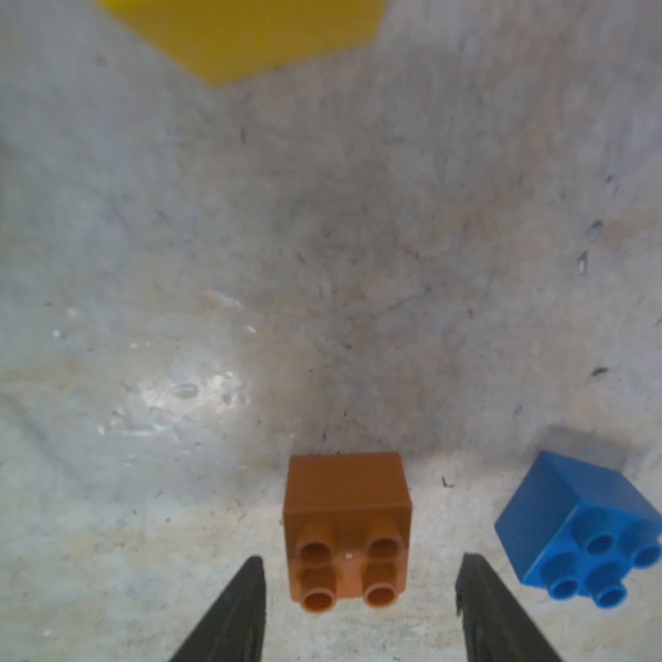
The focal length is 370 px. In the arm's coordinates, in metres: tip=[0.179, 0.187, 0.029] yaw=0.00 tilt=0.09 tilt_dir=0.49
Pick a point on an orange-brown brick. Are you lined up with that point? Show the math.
Orange-brown brick: pixel (347, 504)
Going straight down, the gripper lands at: (371, 563)
Error right in the image ~ -0.006 m
Error up in the image ~ 0.017 m
Image right, in the arm's axes = (cos(yaw), sin(yaw)) = (cos(0.00), sin(0.00)) = (1.000, 0.000)
Image up, in the arm's axes = (-sin(yaw), cos(yaw)) = (0.000, 1.000)
Move = error right * image right + error up * image up = -0.006 * (1.000, 0.000) + 0.017 * (0.000, 1.000) = (-0.006, 0.017) m
Goal = tip + move = (0.179, 0.187) + (-0.006, 0.017) = (0.173, 0.204) m
Distance to move = sqrt((-0.006)**2 + 0.017**2) = 0.018 m
Lined up (within 0.02 m)? 0.018 < 0.02, so yes
